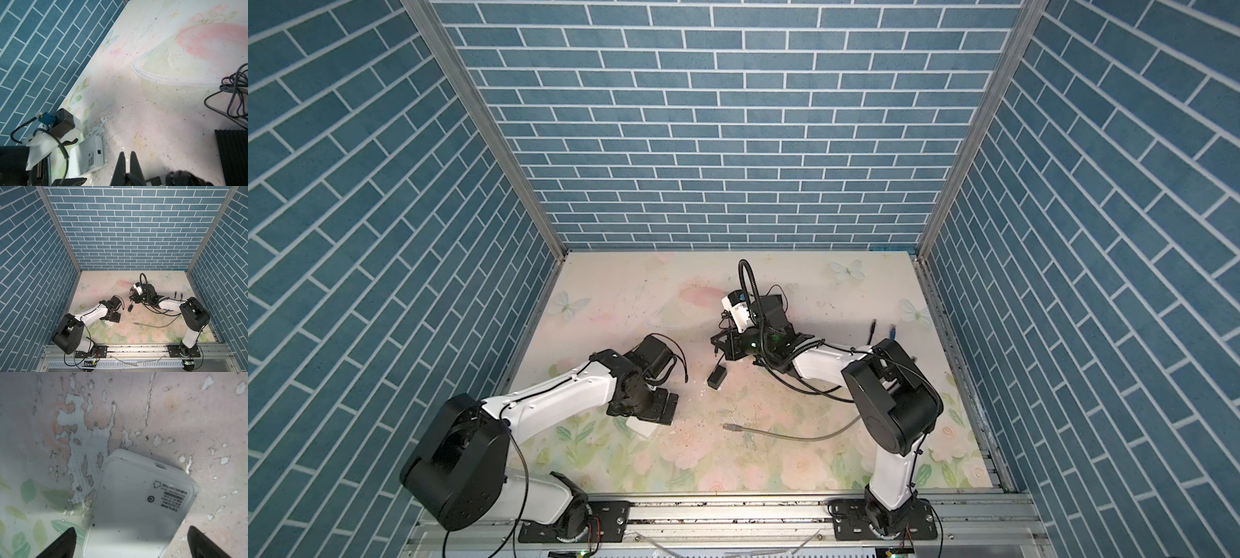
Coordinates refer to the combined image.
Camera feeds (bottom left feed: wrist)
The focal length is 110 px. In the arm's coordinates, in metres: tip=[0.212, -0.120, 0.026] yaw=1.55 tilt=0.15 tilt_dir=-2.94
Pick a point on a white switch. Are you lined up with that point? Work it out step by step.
White switch: at (140, 504)
Spot straight below the gripper: (130, 530)
Gap right in the image ≈ 0.007 m
Gap up in the image ≈ 0.024 m
Image right, in the arm's axes = (cos(yaw), sin(yaw)) = (cos(1.55), sin(1.55)) = (0.021, 1.000)
Image up, in the arm's axes = (-sin(yaw), cos(yaw)) = (-1.000, 0.021)
Move = gap right × image right + gap up × image up = 0.007 × (0.021, 1.000) + 0.024 × (-1.000, 0.021) = (-0.024, 0.008) m
Target = tip + move = (0.212, -0.120) + (-0.024, 0.008) = (0.188, -0.112) m
Length of the move = √((-0.024)² + 0.008²) = 0.025 m
Lined up (within 0.02 m)? 0.025 ≥ 0.02, so no
